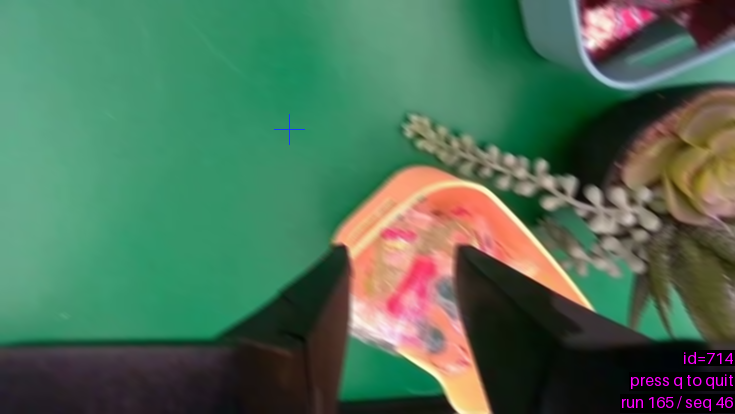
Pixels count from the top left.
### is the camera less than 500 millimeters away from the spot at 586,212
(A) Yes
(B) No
(A)

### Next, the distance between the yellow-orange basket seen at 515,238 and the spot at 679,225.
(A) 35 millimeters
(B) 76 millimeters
(B)

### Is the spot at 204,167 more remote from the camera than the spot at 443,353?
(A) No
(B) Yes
(A)

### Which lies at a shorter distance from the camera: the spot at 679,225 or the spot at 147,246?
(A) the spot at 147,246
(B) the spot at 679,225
(B)

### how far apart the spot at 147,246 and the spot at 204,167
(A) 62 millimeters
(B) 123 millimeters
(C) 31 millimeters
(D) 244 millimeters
(A)

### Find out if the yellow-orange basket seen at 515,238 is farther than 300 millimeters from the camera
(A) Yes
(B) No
(B)

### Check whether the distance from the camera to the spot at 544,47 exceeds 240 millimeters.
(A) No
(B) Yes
(A)

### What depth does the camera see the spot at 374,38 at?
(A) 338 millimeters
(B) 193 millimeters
(B)

